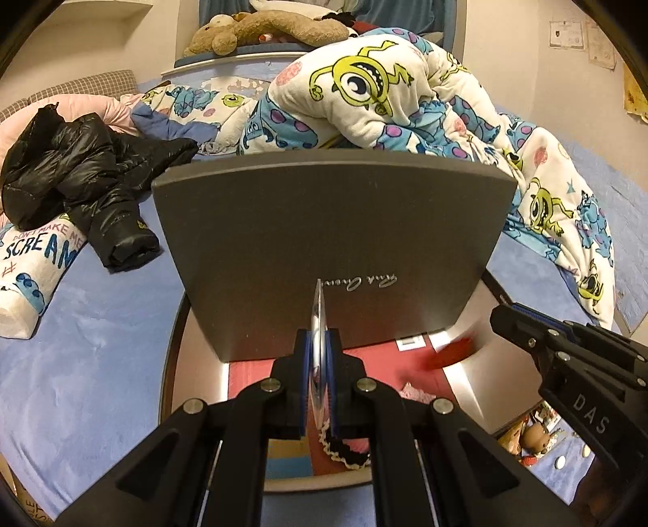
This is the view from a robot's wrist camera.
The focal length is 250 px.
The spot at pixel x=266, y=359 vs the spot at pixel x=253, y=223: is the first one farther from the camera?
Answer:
yes
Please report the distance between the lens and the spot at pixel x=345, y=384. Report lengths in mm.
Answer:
81
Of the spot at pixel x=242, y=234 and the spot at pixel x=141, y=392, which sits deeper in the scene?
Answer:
spot at pixel x=141, y=392
